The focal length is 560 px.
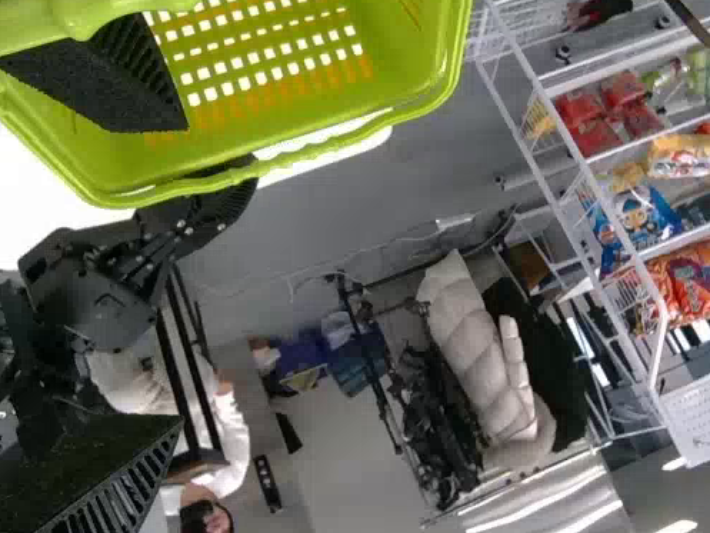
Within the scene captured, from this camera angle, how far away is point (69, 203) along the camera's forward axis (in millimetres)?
737

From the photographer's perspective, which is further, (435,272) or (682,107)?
(435,272)

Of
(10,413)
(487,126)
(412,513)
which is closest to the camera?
(10,413)

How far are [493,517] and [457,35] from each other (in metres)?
3.650

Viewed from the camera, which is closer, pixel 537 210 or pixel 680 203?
pixel 680 203

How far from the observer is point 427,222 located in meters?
3.277

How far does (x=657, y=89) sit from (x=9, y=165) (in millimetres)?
1709

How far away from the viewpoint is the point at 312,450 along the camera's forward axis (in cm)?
481.4

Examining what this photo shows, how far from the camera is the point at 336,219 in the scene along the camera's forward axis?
283.3 cm

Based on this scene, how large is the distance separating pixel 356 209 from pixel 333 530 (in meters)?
3.029

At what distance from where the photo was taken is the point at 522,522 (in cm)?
345.3

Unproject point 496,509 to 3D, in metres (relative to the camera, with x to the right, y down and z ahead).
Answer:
(0.891, 1.532, 3.468)

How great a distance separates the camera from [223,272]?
2.921 m

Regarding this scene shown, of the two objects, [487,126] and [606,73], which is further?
[487,126]

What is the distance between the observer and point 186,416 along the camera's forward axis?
5.539 feet

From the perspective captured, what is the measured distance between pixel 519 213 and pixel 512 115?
1.306 m

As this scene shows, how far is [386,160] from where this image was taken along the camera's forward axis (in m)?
2.490

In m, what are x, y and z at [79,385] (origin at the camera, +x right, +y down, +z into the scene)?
(-0.188, 0.081, 0.389)

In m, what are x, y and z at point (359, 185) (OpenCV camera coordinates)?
(0.022, -0.376, 2.604)

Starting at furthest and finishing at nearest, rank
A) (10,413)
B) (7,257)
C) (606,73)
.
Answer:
(606,73) > (7,257) > (10,413)

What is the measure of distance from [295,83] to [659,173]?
4.795 feet

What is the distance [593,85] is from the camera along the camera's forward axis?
5.405ft

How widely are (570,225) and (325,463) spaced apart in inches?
146.64
